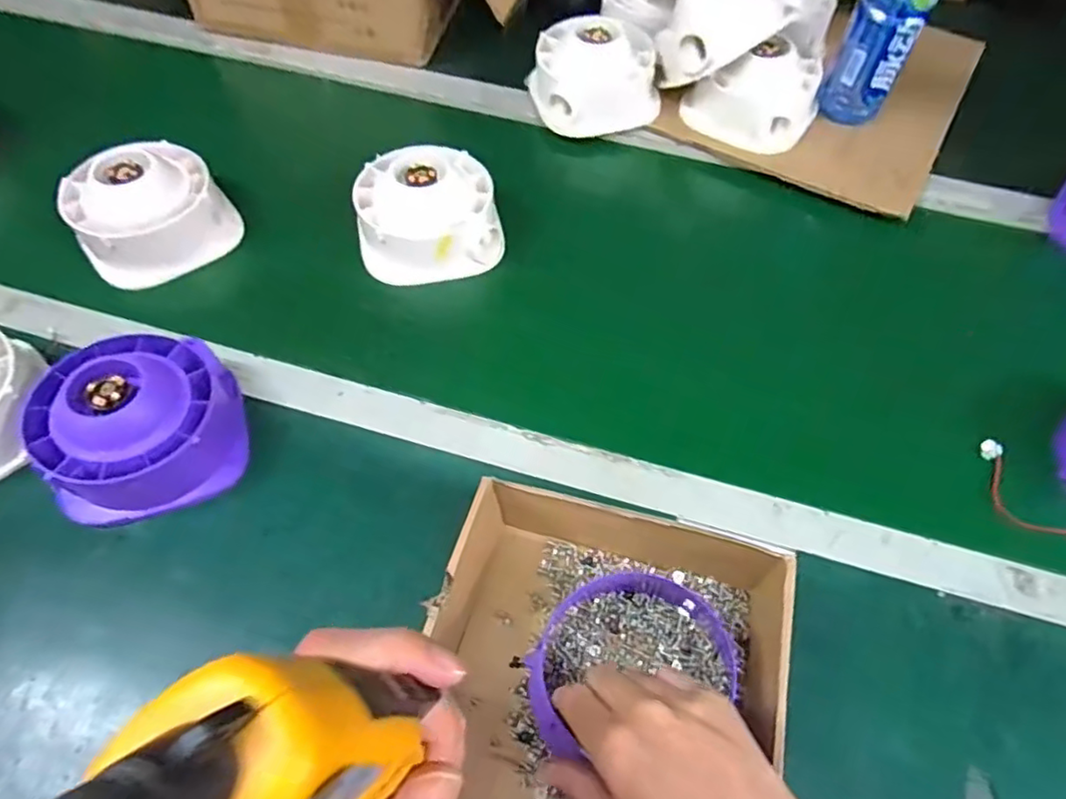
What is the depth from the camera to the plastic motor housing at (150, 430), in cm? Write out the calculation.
Opposite edges: (21, 430), (249, 430)
Actual size parallel to the image plane: about 16.8 cm
Apparent size = 249 - 21 = 228 px
Focal length: about 620 px
Depth = focal length * actual size / apparent size = 620 * 16.8 / 228 = 45.7 cm
